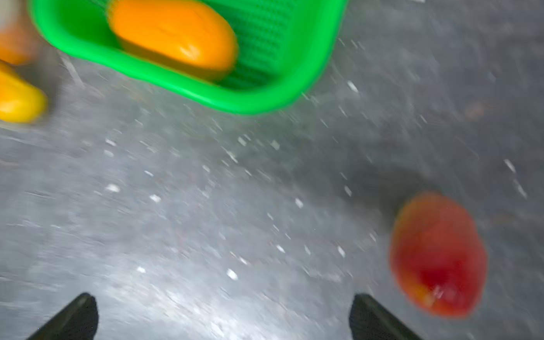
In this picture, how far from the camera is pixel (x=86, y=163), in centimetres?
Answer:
About 27.8 centimetres from the camera.
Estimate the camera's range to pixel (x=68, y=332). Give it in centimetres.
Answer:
About 7.0 centimetres from the camera.
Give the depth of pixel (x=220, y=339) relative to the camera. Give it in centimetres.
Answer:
It's roughly 26.4 centimetres from the lens.
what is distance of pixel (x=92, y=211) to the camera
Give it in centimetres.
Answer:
Looks like 27.3 centimetres.
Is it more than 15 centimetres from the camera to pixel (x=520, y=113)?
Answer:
Yes.
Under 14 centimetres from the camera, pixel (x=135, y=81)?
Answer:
No.
